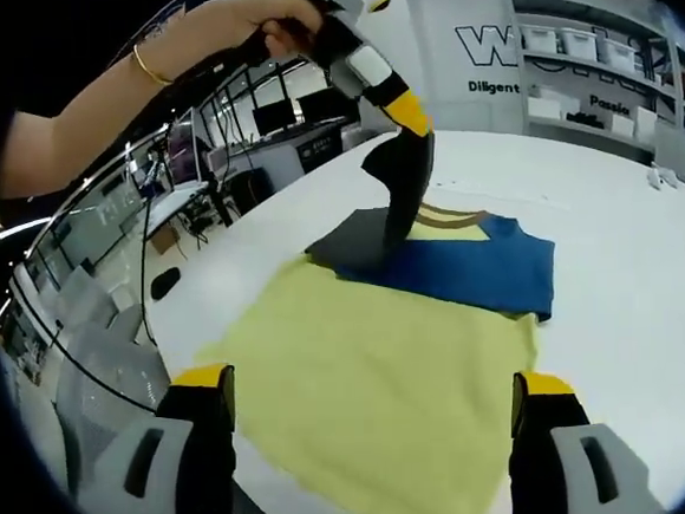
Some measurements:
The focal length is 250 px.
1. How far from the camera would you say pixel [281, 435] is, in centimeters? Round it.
Its depth is about 19 centimeters.
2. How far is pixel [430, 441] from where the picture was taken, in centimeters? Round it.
Depth: 15 centimeters.
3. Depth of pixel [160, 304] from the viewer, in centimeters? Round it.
Estimated at 45 centimeters.
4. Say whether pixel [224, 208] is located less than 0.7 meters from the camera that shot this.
No
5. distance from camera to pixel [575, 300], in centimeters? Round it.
19 centimeters, roughly.
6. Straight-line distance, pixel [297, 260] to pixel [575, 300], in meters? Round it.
Somewhere around 0.40 meters.
